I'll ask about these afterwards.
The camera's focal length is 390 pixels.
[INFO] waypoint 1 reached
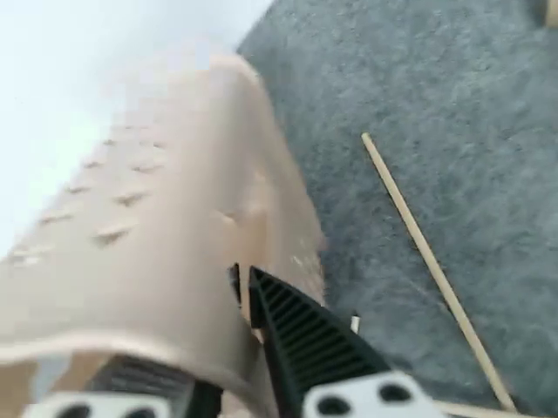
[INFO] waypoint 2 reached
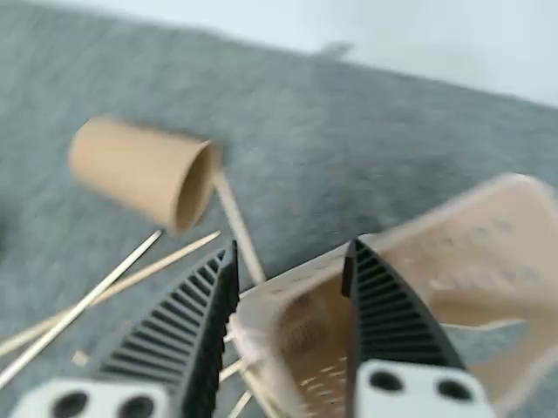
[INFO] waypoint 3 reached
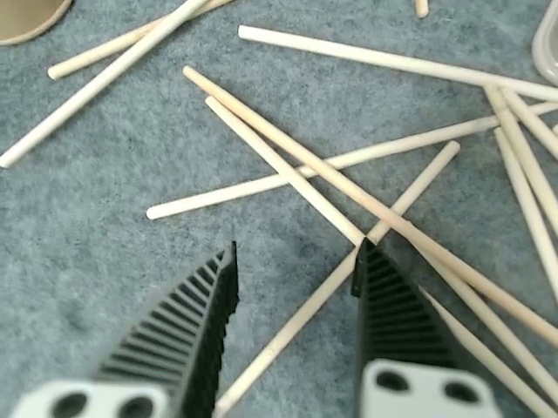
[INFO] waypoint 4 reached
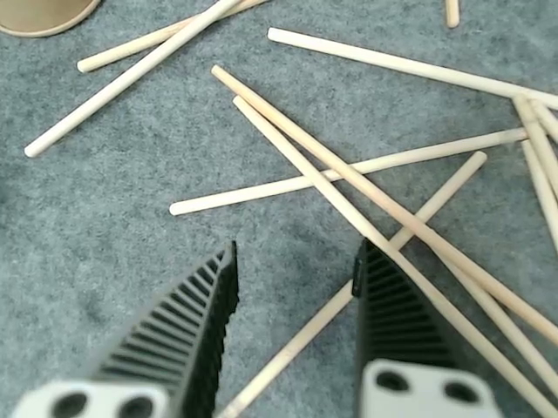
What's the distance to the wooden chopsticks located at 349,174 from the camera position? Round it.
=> 16 cm
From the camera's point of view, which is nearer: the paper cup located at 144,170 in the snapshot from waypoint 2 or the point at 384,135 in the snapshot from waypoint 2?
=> The paper cup located at 144,170 in the snapshot from waypoint 2
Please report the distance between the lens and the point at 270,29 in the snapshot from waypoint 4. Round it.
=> 18 cm
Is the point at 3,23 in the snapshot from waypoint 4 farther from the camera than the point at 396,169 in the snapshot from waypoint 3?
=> Yes
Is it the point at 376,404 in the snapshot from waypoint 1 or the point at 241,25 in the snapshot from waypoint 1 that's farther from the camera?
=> The point at 241,25 in the snapshot from waypoint 1
